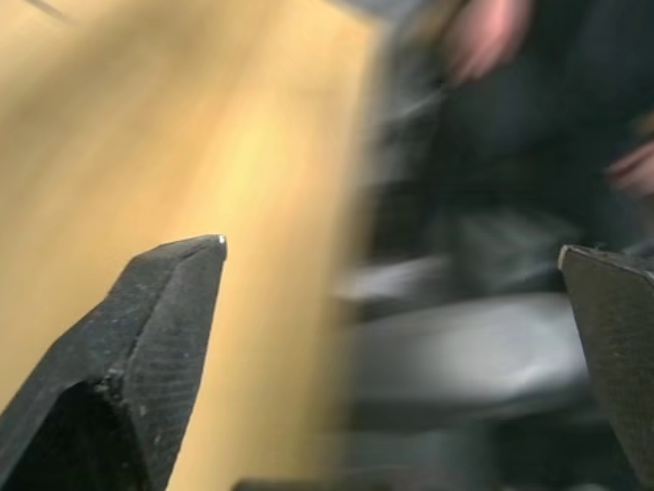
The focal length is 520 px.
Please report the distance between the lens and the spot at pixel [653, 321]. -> The depth of the spot at pixel [653, 321] is 72 mm.
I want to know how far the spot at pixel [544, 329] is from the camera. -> The z-distance from the camera to the spot at pixel [544, 329] is 382 mm.
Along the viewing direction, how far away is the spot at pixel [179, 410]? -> The spot at pixel [179, 410] appears at a camera distance of 78 mm.
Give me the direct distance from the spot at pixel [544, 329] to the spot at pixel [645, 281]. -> The estimated distance from the spot at pixel [645, 281] to the spot at pixel [544, 329] is 333 mm.
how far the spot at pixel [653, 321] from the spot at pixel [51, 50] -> The vector from the spot at pixel [653, 321] to the spot at pixel [51, 50] has a length of 380 mm.
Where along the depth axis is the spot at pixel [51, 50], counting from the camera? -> The camera is separated from the spot at pixel [51, 50] by 344 mm.
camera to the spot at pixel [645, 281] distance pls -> The picture puts the spot at pixel [645, 281] at a depth of 74 mm.
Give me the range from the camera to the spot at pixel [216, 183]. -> The spot at pixel [216, 183] is at a depth of 331 mm.
